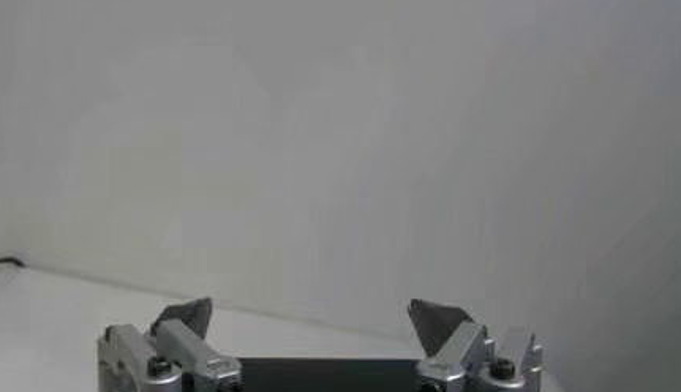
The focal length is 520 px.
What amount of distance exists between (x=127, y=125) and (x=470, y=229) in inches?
16.00

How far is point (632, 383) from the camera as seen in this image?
0.598 metres

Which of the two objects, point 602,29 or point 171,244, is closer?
point 602,29

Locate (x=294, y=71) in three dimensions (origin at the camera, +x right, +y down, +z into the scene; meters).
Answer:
(-0.051, -0.134, 0.556)

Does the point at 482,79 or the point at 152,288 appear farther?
the point at 152,288

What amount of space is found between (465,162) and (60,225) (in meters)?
0.489

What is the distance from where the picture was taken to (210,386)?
0.140 metres

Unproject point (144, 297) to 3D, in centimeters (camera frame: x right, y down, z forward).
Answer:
(-23.4, 12.1, 59.6)

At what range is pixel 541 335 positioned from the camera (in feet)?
1.949

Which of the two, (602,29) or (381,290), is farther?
(381,290)

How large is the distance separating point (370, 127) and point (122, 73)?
0.291 m

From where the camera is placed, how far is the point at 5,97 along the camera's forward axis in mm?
588

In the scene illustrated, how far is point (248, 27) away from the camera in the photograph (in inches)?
21.69

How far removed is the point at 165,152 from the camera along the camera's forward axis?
0.586 meters

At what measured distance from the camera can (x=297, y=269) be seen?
0.601 metres

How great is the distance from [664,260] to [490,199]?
7.26 inches

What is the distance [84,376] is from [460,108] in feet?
1.445

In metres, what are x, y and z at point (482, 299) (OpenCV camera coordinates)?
(0.154, 0.114, 0.590)

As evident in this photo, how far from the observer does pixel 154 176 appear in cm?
59.3

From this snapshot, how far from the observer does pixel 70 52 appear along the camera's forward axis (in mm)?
572
